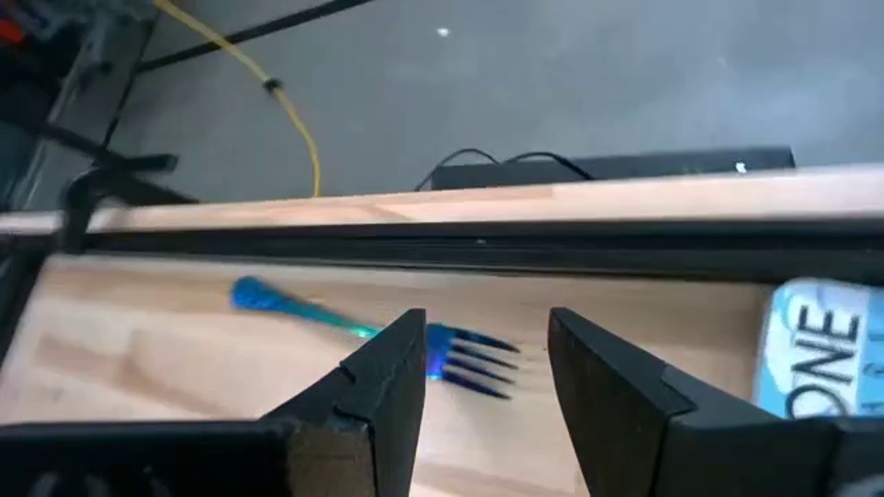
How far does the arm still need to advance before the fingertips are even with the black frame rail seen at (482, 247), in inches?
4 inches.
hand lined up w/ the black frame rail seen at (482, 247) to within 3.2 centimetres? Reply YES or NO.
YES.
